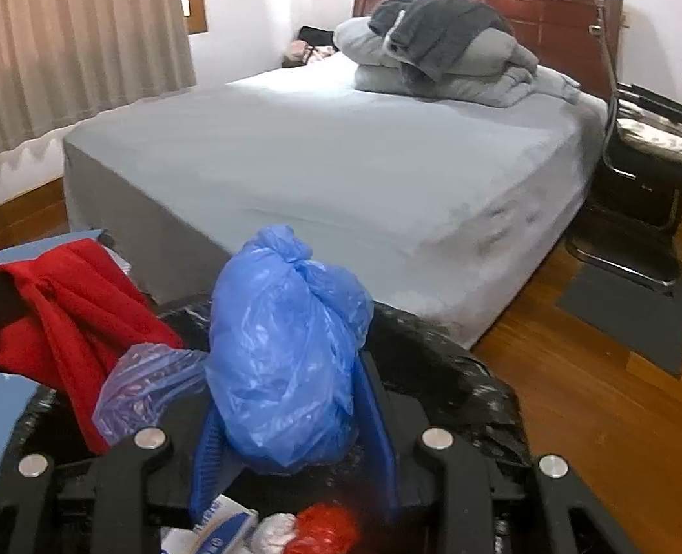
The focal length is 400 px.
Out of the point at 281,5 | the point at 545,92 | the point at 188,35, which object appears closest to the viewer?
the point at 545,92

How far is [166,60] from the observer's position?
1928 millimetres

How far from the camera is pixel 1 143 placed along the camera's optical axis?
1412 millimetres

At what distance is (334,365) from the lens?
0.335 feet

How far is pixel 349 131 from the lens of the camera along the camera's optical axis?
928 millimetres

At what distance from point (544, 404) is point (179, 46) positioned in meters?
2.47

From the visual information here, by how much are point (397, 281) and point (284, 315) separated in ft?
1.33

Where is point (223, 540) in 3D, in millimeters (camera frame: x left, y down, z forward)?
(92, 222, 268)

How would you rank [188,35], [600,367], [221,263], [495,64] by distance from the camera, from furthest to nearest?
[188,35]
[495,64]
[600,367]
[221,263]

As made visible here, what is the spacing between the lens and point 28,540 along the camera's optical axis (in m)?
0.04

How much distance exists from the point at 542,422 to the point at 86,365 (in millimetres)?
885

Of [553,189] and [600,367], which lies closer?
[600,367]

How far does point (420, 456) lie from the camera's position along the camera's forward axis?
0.244 ft

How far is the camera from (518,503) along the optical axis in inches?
2.58

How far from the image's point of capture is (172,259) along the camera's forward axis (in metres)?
0.76

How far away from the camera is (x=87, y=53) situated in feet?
5.11

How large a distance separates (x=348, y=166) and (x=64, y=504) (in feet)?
2.33

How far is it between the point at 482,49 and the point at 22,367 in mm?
1423

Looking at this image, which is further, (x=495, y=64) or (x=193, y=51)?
(x=193, y=51)

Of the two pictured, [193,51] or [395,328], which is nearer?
[395,328]

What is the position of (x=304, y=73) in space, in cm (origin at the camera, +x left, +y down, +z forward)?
(17.1, -107.9, 189.9)

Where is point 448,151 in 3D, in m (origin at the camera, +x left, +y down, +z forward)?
(-0.231, -0.261, 0.786)

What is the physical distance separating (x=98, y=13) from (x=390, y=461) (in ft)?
7.93
